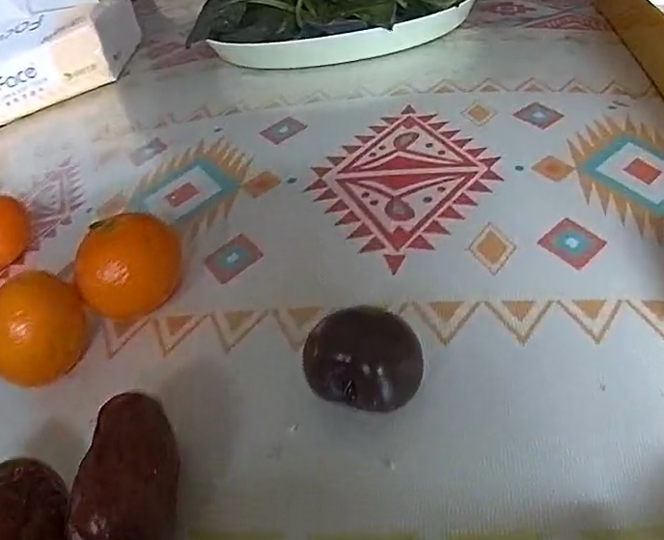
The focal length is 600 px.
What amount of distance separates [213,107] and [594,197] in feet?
0.664

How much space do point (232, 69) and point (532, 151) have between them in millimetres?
203

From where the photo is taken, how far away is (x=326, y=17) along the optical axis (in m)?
0.299

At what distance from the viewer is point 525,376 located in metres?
0.147

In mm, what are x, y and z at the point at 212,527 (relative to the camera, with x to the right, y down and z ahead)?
(-30, 61, 132)

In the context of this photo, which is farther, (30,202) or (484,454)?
(30,202)

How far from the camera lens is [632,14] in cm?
27.2

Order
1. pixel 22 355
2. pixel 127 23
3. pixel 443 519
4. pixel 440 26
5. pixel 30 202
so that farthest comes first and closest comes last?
pixel 127 23
pixel 440 26
pixel 30 202
pixel 22 355
pixel 443 519

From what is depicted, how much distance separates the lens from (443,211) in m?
0.205

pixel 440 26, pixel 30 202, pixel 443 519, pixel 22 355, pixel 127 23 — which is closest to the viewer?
pixel 443 519

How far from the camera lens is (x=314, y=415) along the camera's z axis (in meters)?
0.151

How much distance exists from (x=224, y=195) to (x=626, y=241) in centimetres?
15.4

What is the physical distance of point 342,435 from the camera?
0.476 feet

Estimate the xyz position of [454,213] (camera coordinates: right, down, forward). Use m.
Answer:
(0.042, -0.020, 0.203)

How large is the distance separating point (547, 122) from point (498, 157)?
0.125ft

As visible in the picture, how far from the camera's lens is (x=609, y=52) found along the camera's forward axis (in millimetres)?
296

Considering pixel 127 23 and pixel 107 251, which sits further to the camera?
pixel 127 23

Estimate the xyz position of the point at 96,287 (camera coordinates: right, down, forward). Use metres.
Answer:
(-0.075, 0.003, 0.179)

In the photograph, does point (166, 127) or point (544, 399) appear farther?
point (166, 127)

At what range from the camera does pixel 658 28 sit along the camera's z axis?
0.767 ft

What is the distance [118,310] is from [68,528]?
0.080 m

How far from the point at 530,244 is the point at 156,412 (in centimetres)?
12.4

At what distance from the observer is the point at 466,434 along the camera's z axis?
138 mm
